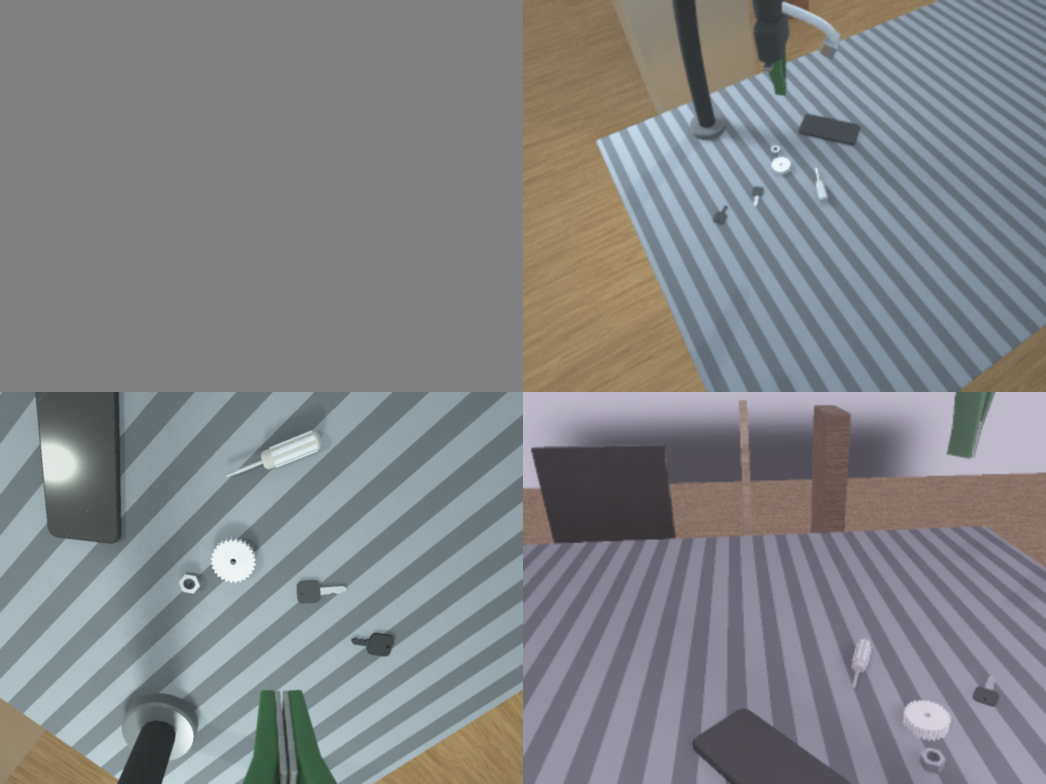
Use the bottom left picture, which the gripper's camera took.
distance between the nut at 187,587 and the key at 315,591: 136 mm
farther from viewpoint the screwdriver at 286,451 vs the nut at 187,587: the nut
the phone at 81,464 distance from viewpoint: 323 mm
pixel 313,459 camera distance: 329 mm
the screwdriver at 286,451 → the gear at 233,552 length: 107 mm
the gear at 233,552 distance from viewpoint: 348 mm
farther item, pixel 27,711 vs the key at 315,591: pixel 27,711
